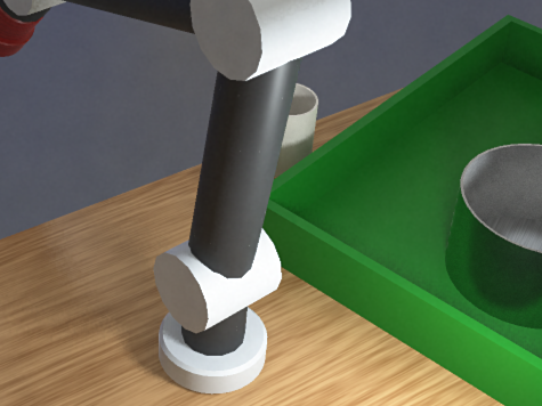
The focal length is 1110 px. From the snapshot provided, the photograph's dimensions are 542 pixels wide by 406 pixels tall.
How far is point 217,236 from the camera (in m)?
1.044

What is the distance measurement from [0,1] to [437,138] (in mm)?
625

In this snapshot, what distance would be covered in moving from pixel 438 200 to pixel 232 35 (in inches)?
24.94

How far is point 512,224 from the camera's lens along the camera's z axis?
140.8 cm

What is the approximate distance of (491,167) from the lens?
4.443 feet

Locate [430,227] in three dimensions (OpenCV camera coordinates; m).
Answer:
(0.199, 0.031, 1.396)

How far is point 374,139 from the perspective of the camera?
147.3 centimetres

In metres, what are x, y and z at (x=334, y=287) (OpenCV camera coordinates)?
(0.073, 0.097, 1.278)

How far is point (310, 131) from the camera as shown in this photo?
1.427m

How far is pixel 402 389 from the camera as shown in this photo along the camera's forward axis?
46.97 inches

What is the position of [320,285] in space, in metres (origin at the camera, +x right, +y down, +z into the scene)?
(0.057, 0.096, 1.293)

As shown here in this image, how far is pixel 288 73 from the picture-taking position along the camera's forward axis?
911 millimetres

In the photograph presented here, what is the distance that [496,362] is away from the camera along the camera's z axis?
1.165m

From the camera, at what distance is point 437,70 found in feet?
5.061
